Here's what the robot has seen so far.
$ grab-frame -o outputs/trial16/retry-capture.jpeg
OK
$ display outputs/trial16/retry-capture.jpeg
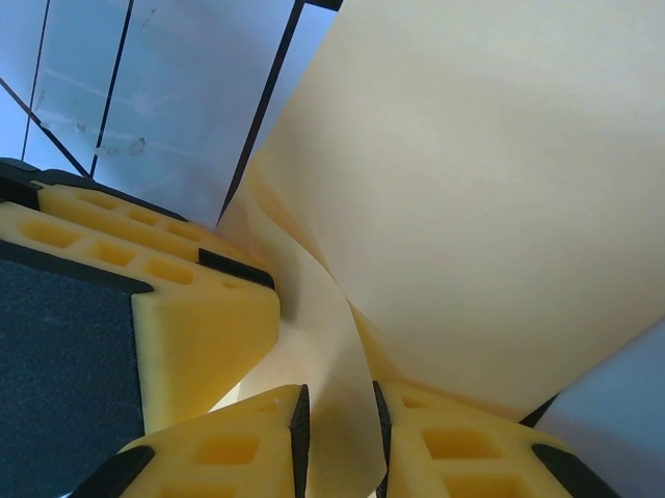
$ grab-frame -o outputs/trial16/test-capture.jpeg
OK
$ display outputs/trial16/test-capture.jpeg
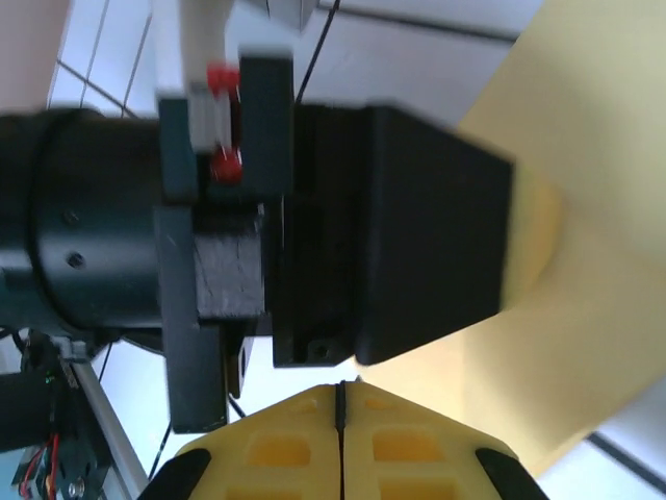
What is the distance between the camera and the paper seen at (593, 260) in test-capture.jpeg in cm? Approx. 12.0 cm.
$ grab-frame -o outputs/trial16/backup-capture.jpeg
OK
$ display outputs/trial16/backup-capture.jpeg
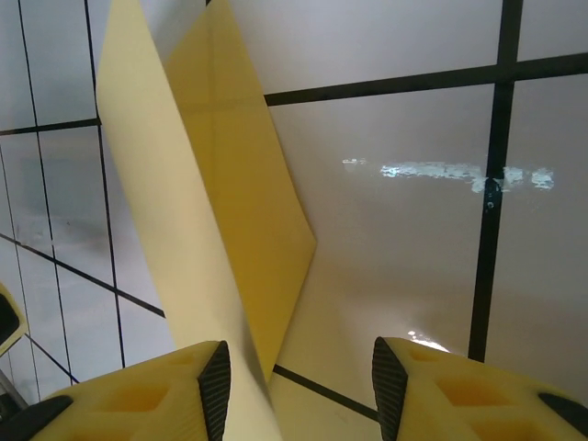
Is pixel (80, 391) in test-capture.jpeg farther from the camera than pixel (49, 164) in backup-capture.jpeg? Yes.
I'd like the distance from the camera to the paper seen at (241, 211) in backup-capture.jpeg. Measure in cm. Approx. 13.7 cm.
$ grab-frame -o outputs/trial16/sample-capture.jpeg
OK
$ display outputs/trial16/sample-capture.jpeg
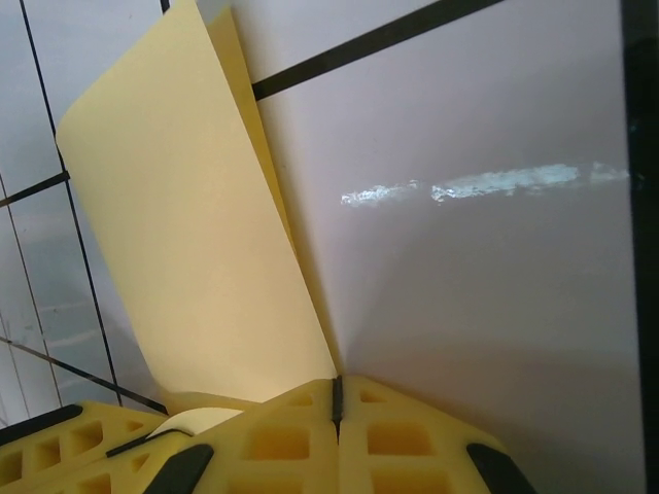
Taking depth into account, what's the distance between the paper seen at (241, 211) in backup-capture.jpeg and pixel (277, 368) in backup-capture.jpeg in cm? Approx. 6.3 cm.
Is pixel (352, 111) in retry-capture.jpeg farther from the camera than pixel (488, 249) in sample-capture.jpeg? Yes.
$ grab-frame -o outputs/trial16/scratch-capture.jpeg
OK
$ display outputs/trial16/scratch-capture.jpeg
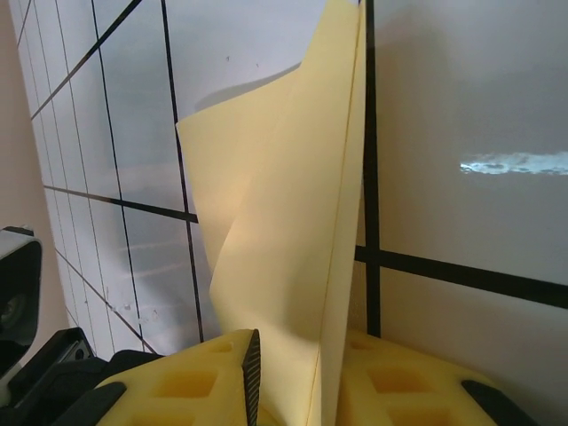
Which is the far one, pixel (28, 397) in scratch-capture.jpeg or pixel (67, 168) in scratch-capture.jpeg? Pixel (67, 168) in scratch-capture.jpeg.
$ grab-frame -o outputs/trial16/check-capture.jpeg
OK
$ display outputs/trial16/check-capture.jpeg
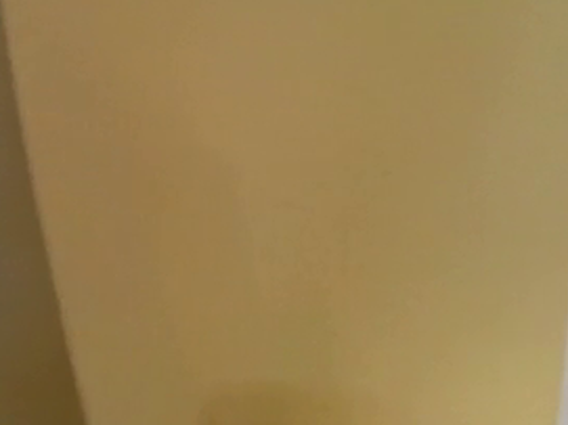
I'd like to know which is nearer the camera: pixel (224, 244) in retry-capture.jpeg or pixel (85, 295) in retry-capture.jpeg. Pixel (85, 295) in retry-capture.jpeg.
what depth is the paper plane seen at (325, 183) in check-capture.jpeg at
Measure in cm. Approx. 10.1 cm.
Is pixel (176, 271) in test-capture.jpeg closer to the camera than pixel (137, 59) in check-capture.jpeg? Yes.
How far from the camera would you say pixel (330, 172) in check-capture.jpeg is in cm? Approx. 10.1 cm.
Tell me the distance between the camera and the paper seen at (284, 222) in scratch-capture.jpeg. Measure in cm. Approx. 9.1 cm.
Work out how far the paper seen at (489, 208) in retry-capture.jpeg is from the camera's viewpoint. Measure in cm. Approx. 8.1 cm.
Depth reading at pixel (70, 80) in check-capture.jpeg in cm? Approx. 8.3 cm.
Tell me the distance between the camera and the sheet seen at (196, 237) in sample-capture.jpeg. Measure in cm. Approx. 11.2 cm.
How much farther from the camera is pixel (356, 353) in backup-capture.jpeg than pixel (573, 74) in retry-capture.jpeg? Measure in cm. 4.5 cm.
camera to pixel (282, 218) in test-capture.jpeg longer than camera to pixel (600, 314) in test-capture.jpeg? No.
